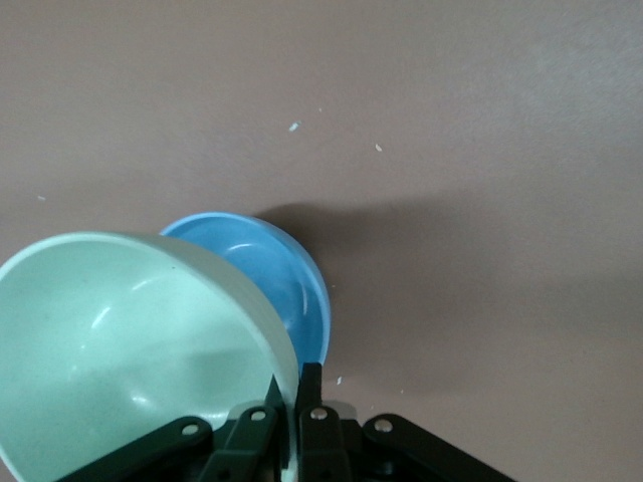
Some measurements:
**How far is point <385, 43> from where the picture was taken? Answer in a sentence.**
It's 9.0 in away.

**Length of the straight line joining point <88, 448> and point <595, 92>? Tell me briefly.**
Somewhere around 12.0 in.

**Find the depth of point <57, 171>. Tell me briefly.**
12.5 in.

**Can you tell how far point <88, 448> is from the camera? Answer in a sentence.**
I'd estimate 6.7 in.

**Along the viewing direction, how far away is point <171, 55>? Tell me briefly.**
Roughly 10.6 in from the viewpoint.

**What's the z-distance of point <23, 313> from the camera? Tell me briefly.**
Around 6.0 in.

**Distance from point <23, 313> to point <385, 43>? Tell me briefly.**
roughly 8.9 in

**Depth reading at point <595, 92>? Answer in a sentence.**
It's 8.1 in away.

